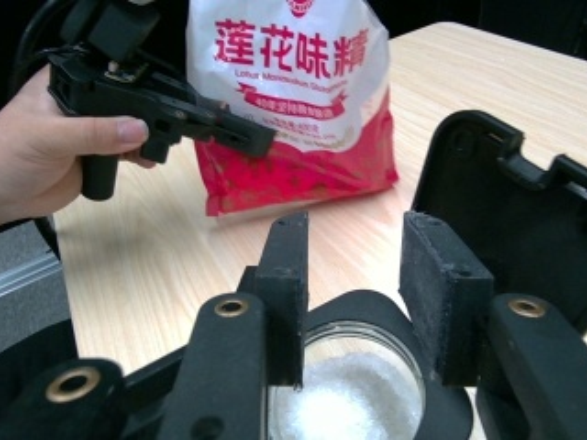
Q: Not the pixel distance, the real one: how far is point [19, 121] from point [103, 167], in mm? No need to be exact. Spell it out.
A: Sixty millimetres
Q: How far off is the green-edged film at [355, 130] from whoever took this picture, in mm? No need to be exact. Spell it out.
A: Not in frame
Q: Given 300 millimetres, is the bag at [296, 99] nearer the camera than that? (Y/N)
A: Y
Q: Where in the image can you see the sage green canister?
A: No sage green canister in this image
